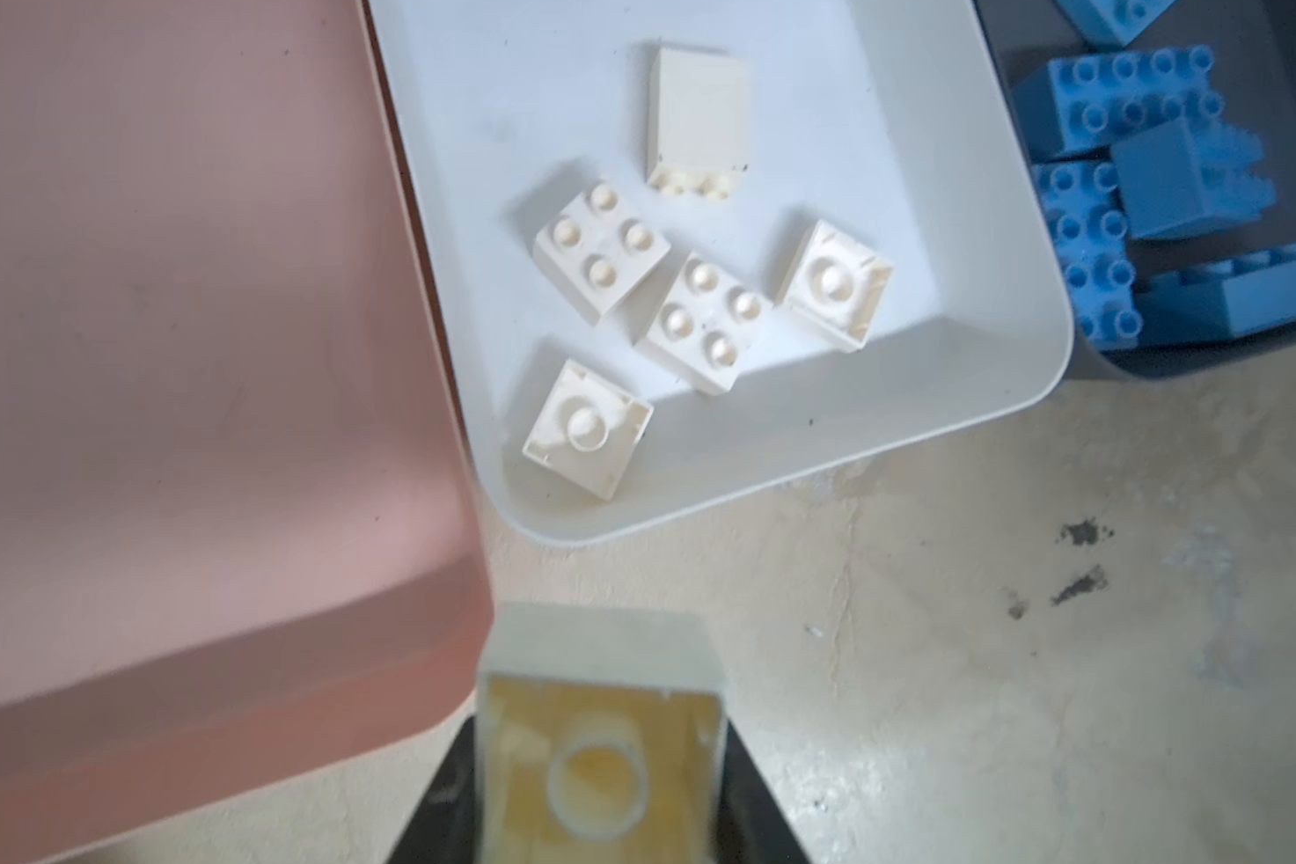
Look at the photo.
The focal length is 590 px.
[request] The cream white lego @ column 597, row 250 wider than 8 cm? (Y/N)
[reply] N
[request] which way does the pink tray @ column 134, row 583 need to move to get to the cream white lego @ column 597, row 250? left or right?
[reply] right
[request] In the image, is the pink tray @ column 134, row 583 up or down from the cream white lego @ column 597, row 250?
[reply] down
